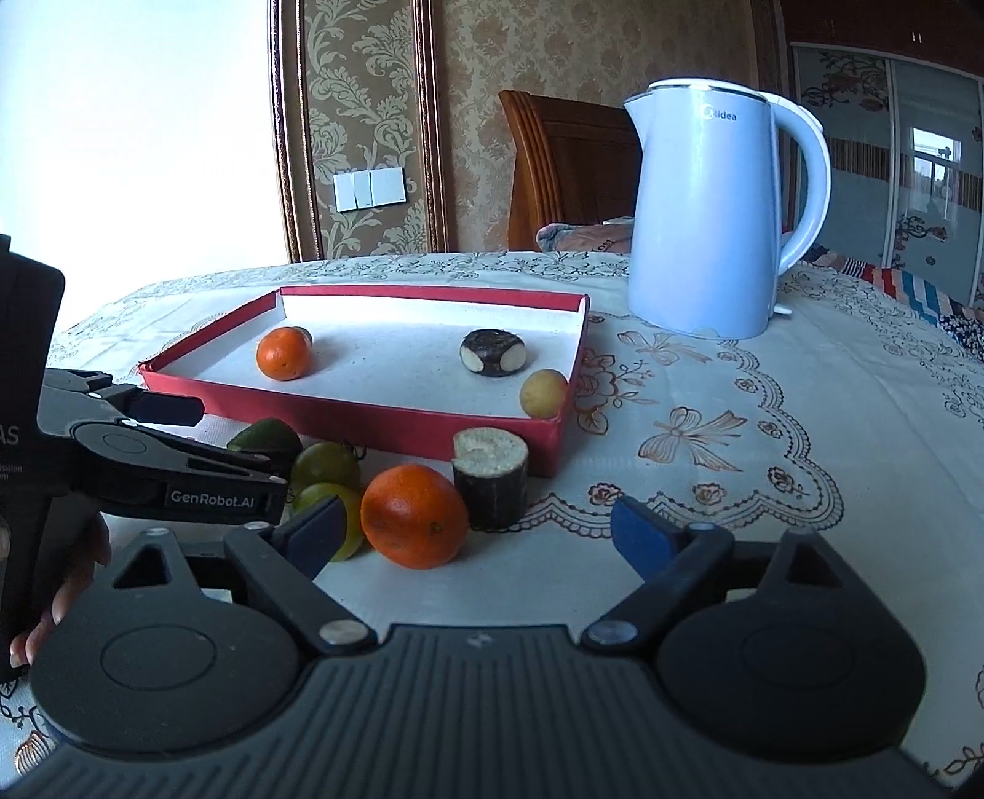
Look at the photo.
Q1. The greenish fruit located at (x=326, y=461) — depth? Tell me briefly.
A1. 20.2 cm from the camera.

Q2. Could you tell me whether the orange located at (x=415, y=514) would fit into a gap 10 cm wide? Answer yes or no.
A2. Yes

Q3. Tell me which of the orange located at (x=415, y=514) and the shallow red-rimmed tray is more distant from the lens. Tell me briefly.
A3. the shallow red-rimmed tray

